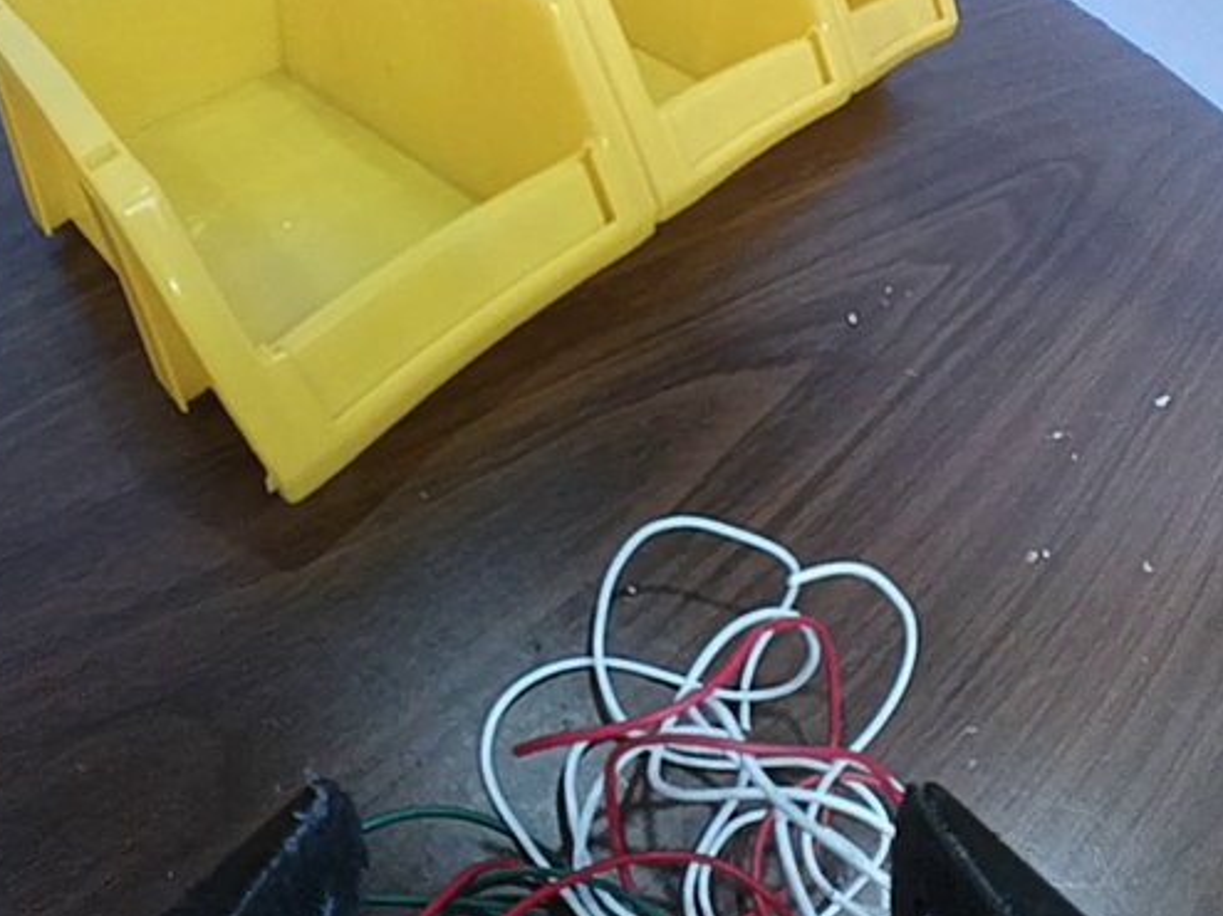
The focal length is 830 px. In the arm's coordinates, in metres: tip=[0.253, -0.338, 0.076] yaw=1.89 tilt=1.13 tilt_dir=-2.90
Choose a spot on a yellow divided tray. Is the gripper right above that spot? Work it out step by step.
Yellow divided tray: pixel (352, 105)
Where the gripper would land: (584, 874)
Offset right in the picture ≈ -0.085 m
Offset up in the picture ≈ 0.222 m
Picture right, in the arm's axes = (cos(yaw), sin(yaw)) = (cos(1.89), sin(1.89)) = (-0.314, 0.949)
Picture up, in the arm's axes = (-sin(yaw), cos(yaw)) = (-0.949, -0.314)
Move = offset right · picture right + offset up · picture up = -0.085 · (-0.314, 0.949) + 0.222 · (-0.949, -0.314) = (-0.184, -0.150) m
Goal = tip + move = (0.253, -0.338) + (-0.184, -0.150) = (0.069, -0.488) m
Distance to move = √((-0.184)² + (-0.150)²) = 0.237 m
Lined up (within 0.02 m)? 0.237 ≥ 0.02, so no
